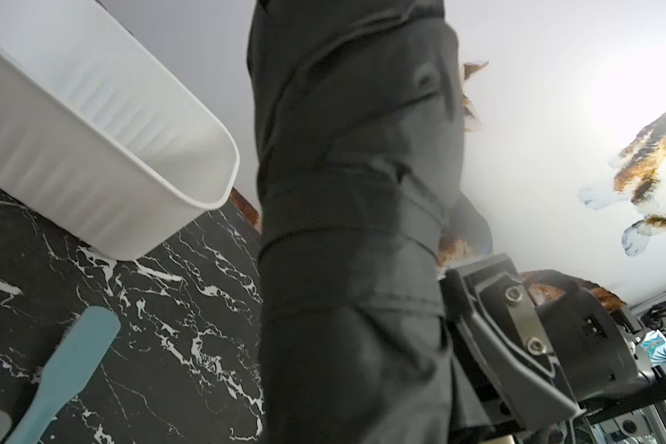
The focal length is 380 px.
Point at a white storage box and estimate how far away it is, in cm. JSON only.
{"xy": [63, 113], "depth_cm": 29.6}
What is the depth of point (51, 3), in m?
0.36
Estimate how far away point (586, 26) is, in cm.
54.3
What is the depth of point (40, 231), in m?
0.36
